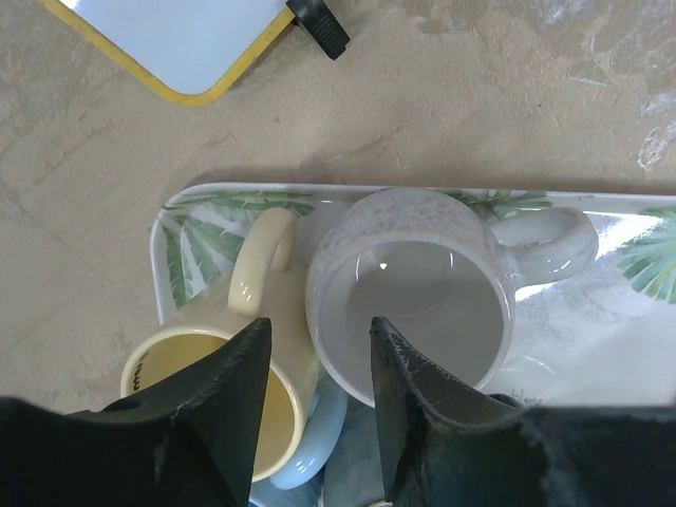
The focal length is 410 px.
Prompt: Compute the depth of the leaf-patterned tray at (177, 243) in camera coordinates.
Options: 15.4 centimetres | 25.4 centimetres | 41.8 centimetres
Response: 25.4 centimetres

Prompt: What is the distance between the camera and the off-white cup at (412, 306)?
Options: 24.2 centimetres | 11.4 centimetres
Response: 24.2 centimetres

Prompt: Guess how far the yellow cup at (182, 353) is from the lens.
Options: 19.7 centimetres | 85.2 centimetres | 177.3 centimetres | 41.0 centimetres
Response: 19.7 centimetres

Prompt: I wonder if pixel (114, 237) is further away from the camera than pixel (48, 396).
Options: No | Yes
Response: No

Prompt: quick q: pixel (391, 343) farther from cam than pixel (295, 352)?
Options: Yes | No
Response: No

Prompt: Tell me how far into the scene pixel (465, 173) sits, measured from the camera.
Options: 22.9 centimetres | 103.2 centimetres | 37.8 centimetres | 62.5 centimetres
Response: 22.9 centimetres

Prompt: Guess how far pixel (15, 207) is from the lens.
Options: 15.5 centimetres | 26.3 centimetres
Response: 26.3 centimetres

Prompt: Could you estimate how far pixel (308, 62) is from the camera?
Options: 21.8 centimetres | 10.4 centimetres
Response: 21.8 centimetres

